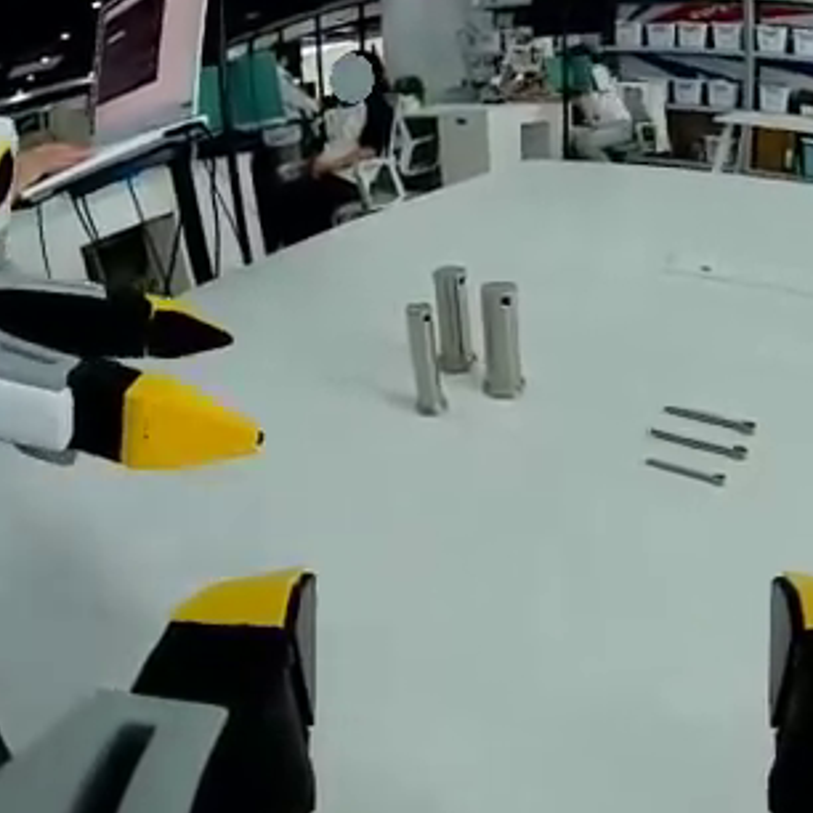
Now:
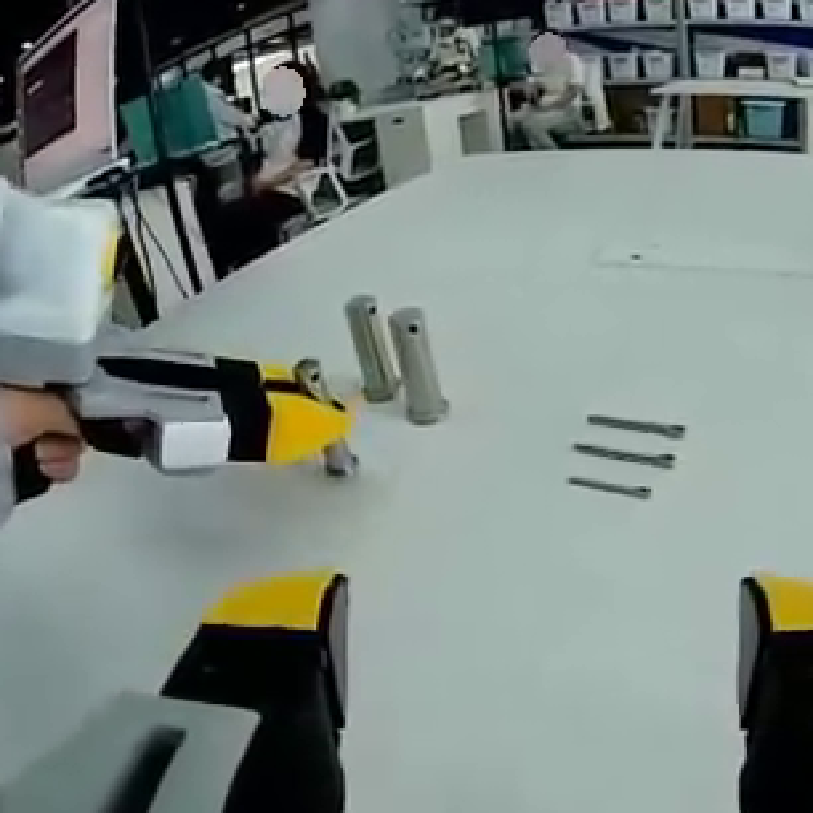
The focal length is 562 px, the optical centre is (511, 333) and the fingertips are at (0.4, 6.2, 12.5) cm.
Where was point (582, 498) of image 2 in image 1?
[658, 480]
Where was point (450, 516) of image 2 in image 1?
[527, 486]
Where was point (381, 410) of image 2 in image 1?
[457, 381]
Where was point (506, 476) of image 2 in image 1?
[582, 453]
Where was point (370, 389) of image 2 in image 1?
[447, 359]
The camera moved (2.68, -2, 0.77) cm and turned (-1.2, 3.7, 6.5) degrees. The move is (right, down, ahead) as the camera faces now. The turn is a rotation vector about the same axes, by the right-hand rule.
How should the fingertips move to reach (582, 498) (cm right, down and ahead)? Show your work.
In image 1: (658, 480)
Lens distortion: too large to triangulate
Depth by eye ≈ 25.2 cm
Right of the camera ≈ 3.3 cm
Down from the camera ≈ 7.7 cm
From the fingertips = (right, down, depth) - fingertips = (3.3, 7.7, 25.2) - (0.4, 6.2, 12.5) = (2.9, 1.5, 12.7) cm
Between the fingers? no
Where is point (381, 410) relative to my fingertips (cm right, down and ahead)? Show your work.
In image 1: (457, 381)
Lens distortion: too large to triangulate
Depth by eye ≈ 33.6 cm
Right of the camera ≈ -8.0 cm
Down from the camera ≈ 4.7 cm
From the fingertips = (right, down, depth) - fingertips = (-8.0, 4.7, 33.6) - (0.4, 6.2, 12.5) = (-8.4, -1.5, 21.1) cm
Between the fingers? no
